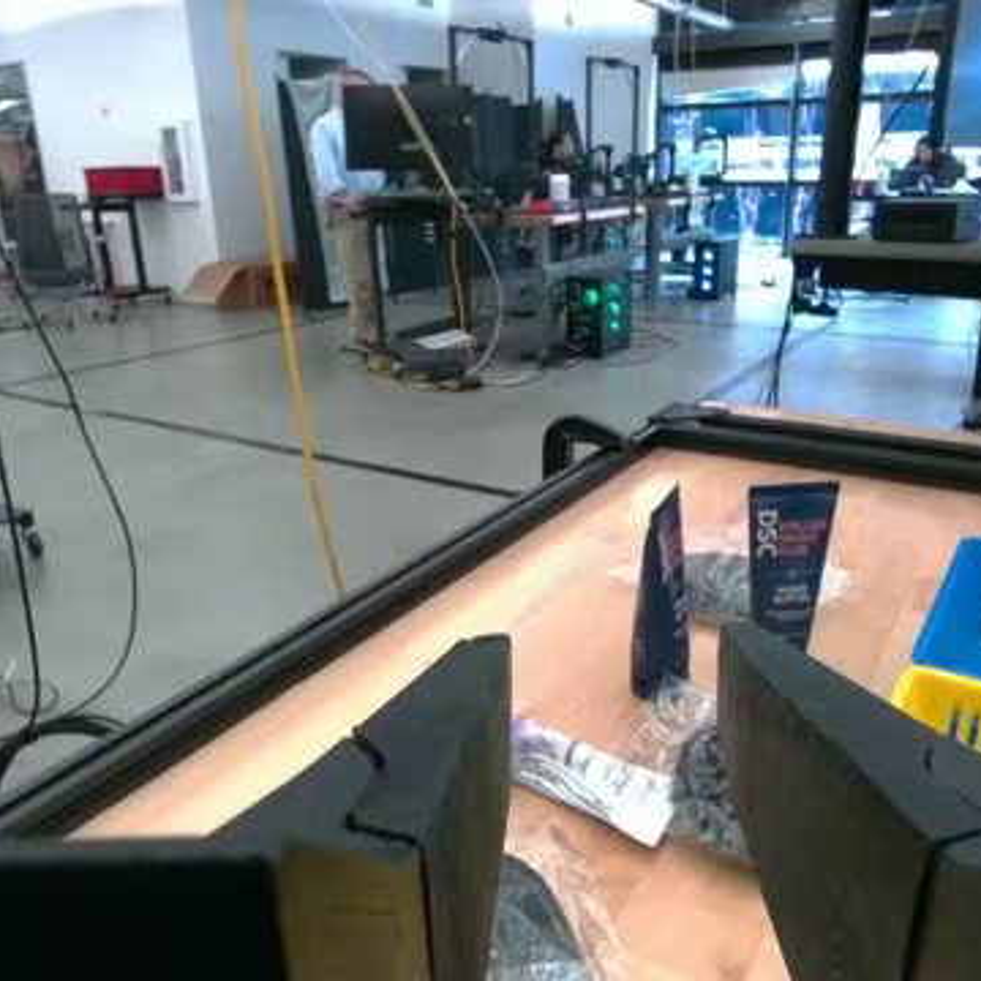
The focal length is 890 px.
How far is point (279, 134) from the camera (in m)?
5.638
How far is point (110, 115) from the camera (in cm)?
563.8
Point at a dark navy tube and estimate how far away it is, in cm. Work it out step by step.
Position in the image: (797, 505)
Edges: (750, 565), (824, 565)
Size in the image = 824 − 750 = 74 px
True size ≈ 3.7 cm
Distance from the camera = focal length × true size / size in the image = 890 × 3.7 / 74 = 44.5 cm
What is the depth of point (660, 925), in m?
0.302
